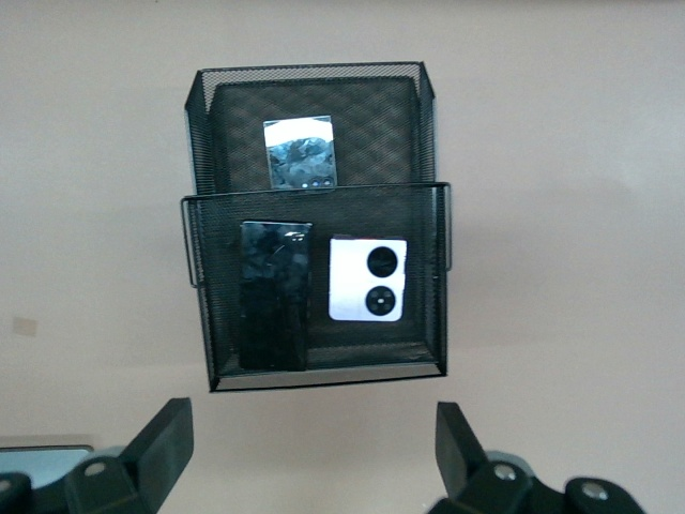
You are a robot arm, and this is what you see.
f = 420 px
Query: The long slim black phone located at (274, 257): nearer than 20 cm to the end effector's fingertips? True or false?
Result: False
